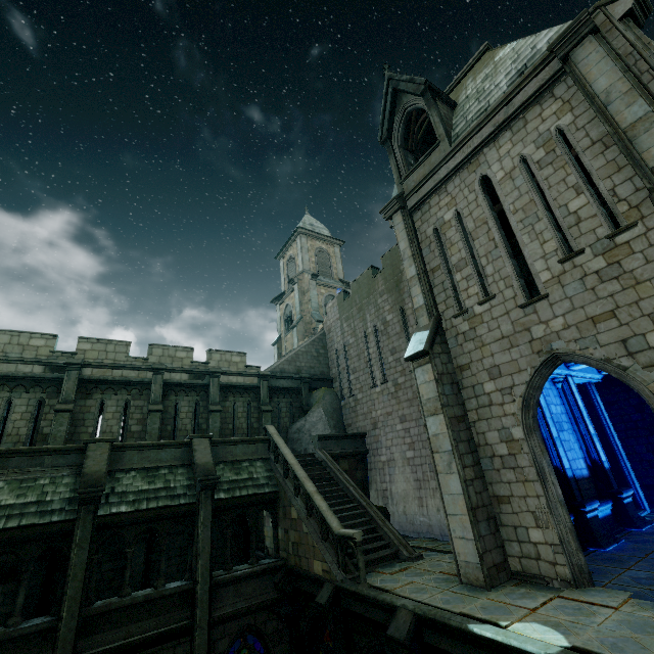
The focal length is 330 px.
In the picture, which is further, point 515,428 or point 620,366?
point 515,428

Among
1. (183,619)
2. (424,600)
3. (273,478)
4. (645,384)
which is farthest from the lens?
(273,478)

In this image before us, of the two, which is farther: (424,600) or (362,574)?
(362,574)

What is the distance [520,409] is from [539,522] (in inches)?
105

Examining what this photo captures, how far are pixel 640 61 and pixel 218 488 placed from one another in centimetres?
1731

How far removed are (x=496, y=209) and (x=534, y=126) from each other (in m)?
4.59

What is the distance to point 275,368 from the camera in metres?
20.7

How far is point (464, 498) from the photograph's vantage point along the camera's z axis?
8.51 metres

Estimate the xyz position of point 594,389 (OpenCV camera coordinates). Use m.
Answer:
(12.75, 3.00, 15.60)

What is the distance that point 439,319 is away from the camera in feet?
36.6

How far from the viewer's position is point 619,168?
7547 millimetres

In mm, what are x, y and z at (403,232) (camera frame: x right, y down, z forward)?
(2950, -3663, 12672)

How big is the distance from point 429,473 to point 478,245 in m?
9.72

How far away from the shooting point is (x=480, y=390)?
9672 mm

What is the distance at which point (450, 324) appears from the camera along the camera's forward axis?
429 inches

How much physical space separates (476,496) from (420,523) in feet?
21.4

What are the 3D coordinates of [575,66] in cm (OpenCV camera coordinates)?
(625, -653, 821)

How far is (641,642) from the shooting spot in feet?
16.5

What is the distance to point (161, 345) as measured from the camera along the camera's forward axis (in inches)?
686

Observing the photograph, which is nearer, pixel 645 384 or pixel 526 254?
pixel 645 384

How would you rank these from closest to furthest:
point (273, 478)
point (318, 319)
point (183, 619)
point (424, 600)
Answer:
point (424, 600), point (183, 619), point (273, 478), point (318, 319)

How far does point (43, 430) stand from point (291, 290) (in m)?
21.1

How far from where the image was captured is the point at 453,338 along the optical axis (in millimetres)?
10719
